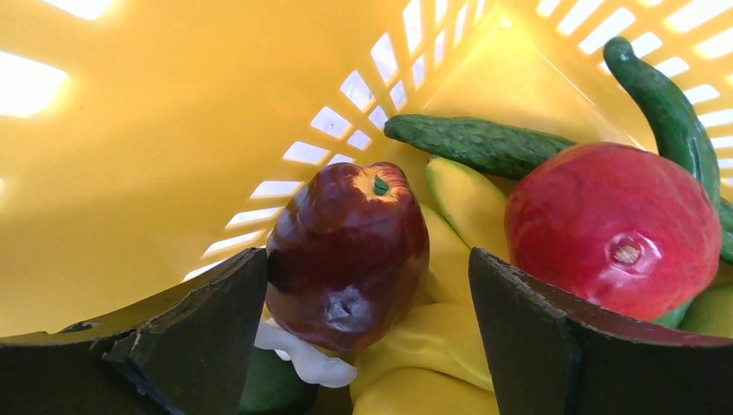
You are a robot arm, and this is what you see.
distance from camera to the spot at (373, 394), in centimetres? roughly 17.5 cm
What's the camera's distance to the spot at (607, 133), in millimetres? roughly 201 mm
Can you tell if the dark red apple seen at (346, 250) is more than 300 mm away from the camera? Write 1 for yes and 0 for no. 0
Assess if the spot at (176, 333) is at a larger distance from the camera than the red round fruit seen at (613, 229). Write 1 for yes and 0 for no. 0
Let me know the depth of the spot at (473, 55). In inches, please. roughly 8.2 in
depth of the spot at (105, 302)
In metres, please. roughly 0.106 m
